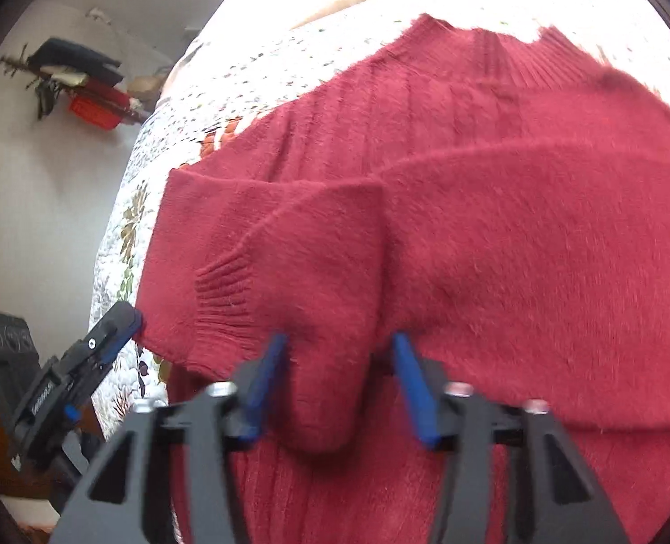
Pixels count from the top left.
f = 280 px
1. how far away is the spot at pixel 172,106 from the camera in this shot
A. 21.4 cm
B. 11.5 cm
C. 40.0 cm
C. 40.0 cm
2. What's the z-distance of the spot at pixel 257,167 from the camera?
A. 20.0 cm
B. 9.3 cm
A. 20.0 cm
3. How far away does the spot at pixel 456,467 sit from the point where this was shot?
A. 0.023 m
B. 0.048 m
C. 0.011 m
B. 0.048 m
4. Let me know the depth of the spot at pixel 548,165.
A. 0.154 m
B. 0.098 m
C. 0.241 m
B. 0.098 m
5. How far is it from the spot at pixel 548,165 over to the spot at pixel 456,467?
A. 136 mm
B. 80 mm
A. 136 mm
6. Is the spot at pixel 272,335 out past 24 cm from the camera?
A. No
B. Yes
A. No
